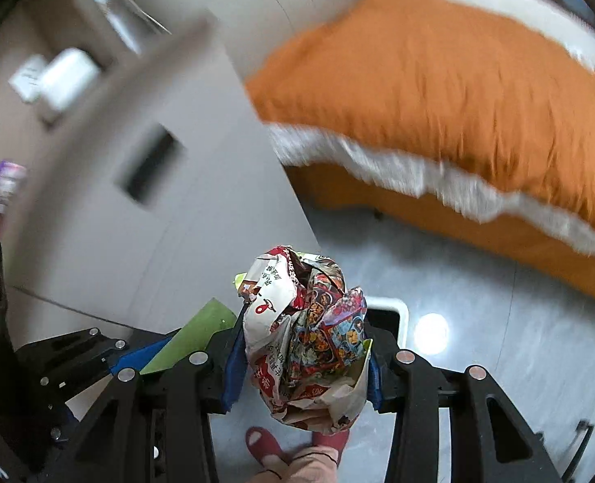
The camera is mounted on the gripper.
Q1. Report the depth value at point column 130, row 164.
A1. About 180 mm.

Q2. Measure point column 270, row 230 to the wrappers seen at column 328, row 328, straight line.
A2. About 379 mm.

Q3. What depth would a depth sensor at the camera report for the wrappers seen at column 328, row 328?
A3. About 75 mm.

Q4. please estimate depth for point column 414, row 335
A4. About 670 mm.

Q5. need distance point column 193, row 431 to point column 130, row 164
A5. About 218 mm.

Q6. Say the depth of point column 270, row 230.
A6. About 447 mm.

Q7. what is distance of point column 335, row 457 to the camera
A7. About 507 mm.

